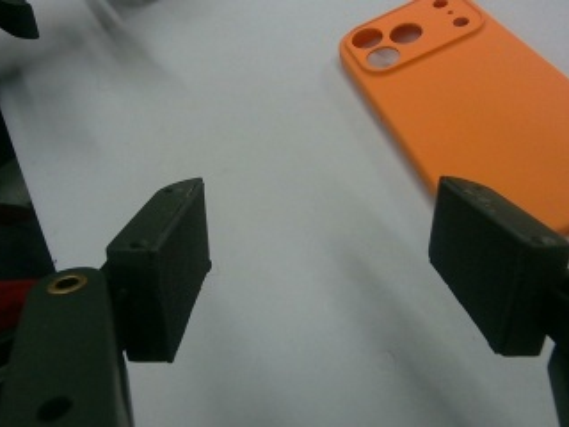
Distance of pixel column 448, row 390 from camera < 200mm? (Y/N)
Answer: Y
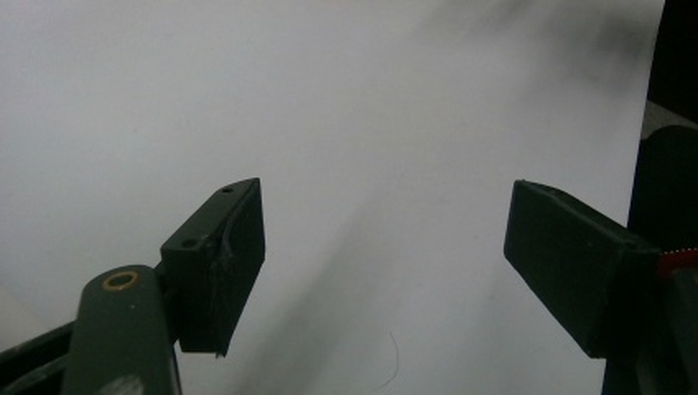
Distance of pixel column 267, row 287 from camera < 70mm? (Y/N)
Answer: N
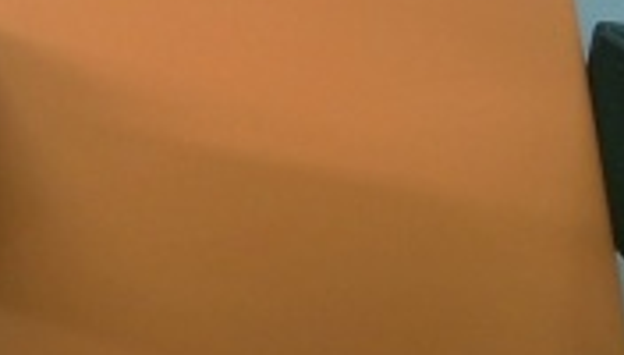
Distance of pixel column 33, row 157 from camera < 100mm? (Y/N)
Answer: Y
